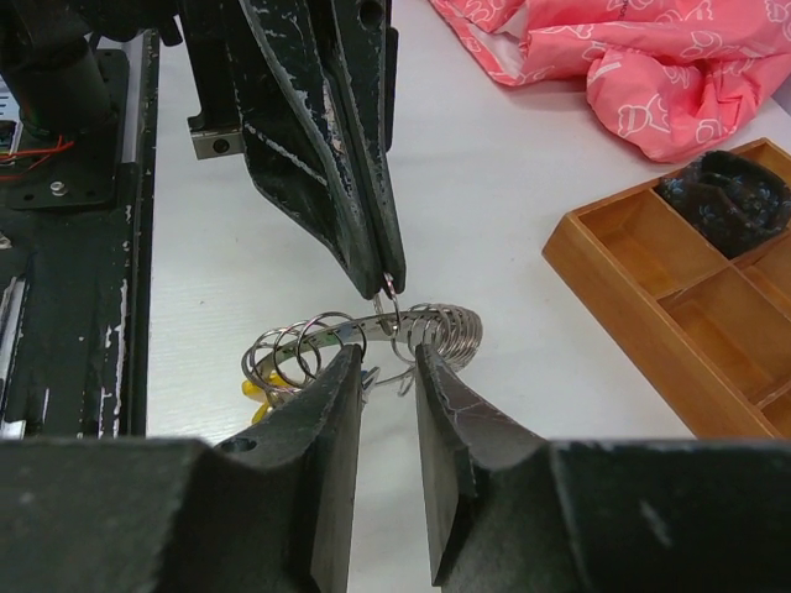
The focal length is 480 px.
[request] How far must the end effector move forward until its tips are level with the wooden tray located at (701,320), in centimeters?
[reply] 14
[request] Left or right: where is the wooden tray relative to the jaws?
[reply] right
